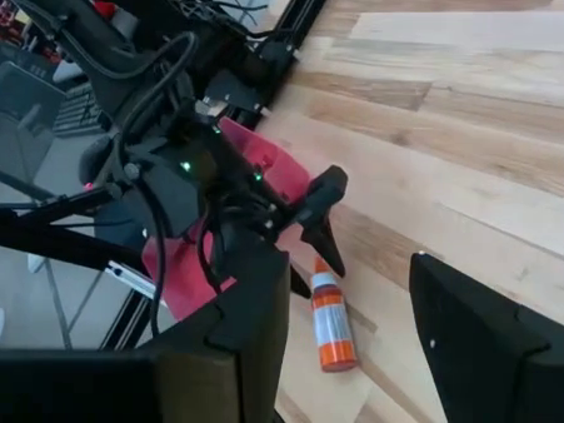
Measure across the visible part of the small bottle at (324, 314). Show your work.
Real size ≈ 3.1 cm
Endpoints: (314, 316), (345, 311)
Apparent size = √((345 - 314)² + (316 - 311)²) = 31 px
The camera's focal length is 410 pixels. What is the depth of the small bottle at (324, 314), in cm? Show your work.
Depth = focal length · real size / apparent size = 410 · 3.1 / 31 = 41.0 cm
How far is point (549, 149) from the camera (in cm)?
35.1
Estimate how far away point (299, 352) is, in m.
0.449
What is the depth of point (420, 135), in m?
0.448
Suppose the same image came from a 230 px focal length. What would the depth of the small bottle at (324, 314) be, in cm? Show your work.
Depth = focal length · real size / apparent size = 230 · 3.1 / 31 = 23.0 cm
